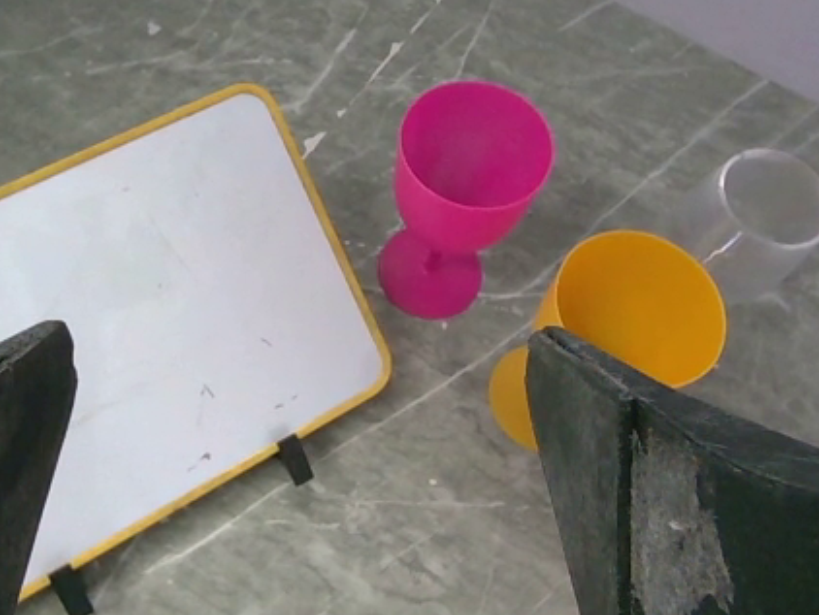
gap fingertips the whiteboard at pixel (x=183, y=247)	307 millimetres
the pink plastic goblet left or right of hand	Right
